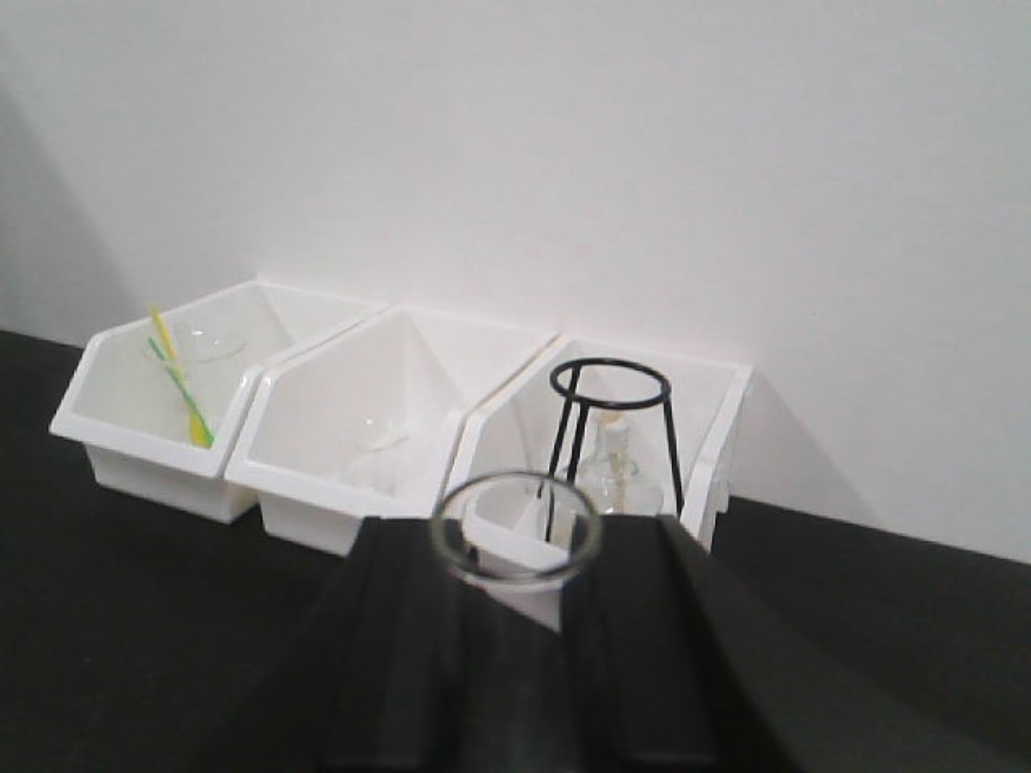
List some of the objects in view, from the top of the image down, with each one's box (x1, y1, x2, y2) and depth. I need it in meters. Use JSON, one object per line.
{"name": "white plastic bin", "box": [50, 280, 385, 522], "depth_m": 0.623}
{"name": "white plastic bin", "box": [226, 309, 554, 556], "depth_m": 0.676}
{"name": "white plastic bin", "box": [448, 337, 751, 546], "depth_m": 0.568}
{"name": "clear glass flask", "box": [575, 411, 664, 515], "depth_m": 0.544}

